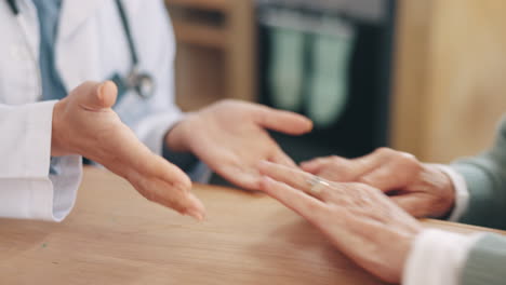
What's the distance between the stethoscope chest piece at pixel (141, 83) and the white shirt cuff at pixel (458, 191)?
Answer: Around 44.4 cm
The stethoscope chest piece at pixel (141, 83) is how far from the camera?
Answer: Around 106.4 cm
